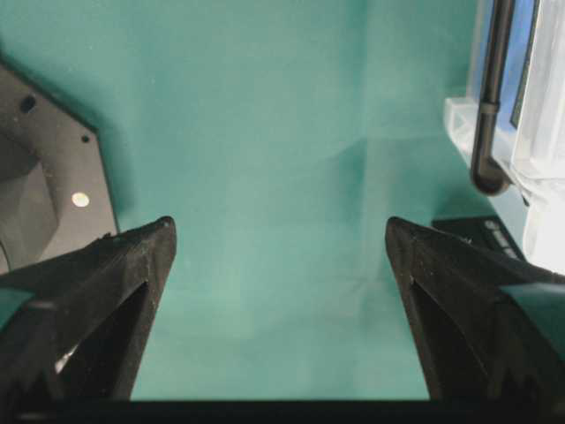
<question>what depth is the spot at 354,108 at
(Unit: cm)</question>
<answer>38.2</answer>
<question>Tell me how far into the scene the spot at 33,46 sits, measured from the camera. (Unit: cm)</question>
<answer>36.0</answer>
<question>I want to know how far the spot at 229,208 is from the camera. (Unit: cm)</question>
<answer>42.0</answer>
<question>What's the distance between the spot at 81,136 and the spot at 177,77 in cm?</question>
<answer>7.5</answer>
